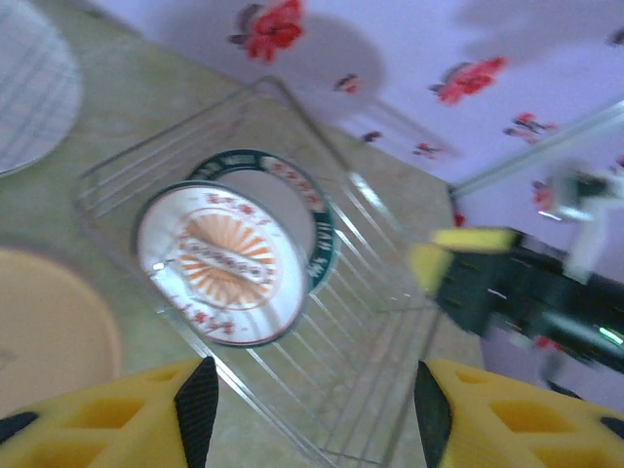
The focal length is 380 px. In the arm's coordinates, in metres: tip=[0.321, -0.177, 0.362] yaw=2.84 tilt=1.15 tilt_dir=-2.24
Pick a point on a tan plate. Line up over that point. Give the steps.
Tan plate: at (59, 336)
Where the gripper would land: (72, 413)
Gap right in the picture ≈ -0.028 m
Gap up in the picture ≈ 0.063 m
Picture right, in the arm's axes = (cos(yaw), sin(yaw)) = (cos(2.84), sin(2.84)) = (-0.955, 0.297)
Picture up, in the arm's axes = (-sin(yaw), cos(yaw)) = (-0.297, -0.955)
Move = gap right * picture right + gap up * picture up = -0.028 * (-0.955, 0.297) + 0.063 * (-0.297, -0.955) = (0.008, -0.068) m
Goal = tip + move = (0.321, -0.177) + (0.008, -0.068) = (0.329, -0.245) m
Length of the move = sqrt(0.008^2 + (-0.068)^2) = 0.068 m
Lined up already (within 0.02 m)? 0.068 >= 0.02, so no
